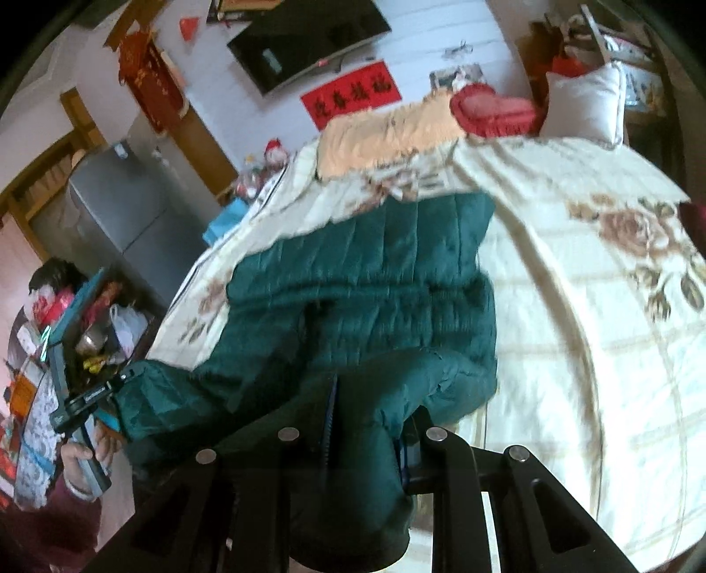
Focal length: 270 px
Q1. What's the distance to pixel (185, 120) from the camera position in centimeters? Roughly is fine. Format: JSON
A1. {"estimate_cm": 120}

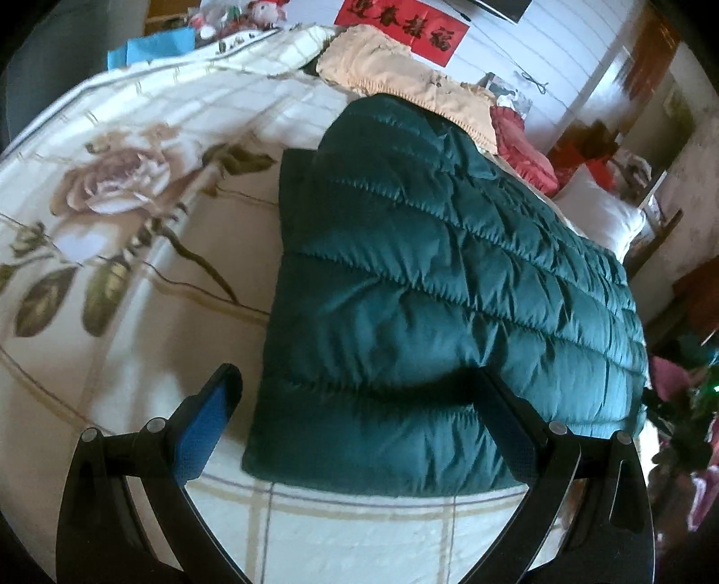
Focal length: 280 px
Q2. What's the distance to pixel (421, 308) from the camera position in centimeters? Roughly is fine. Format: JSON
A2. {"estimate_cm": 11}

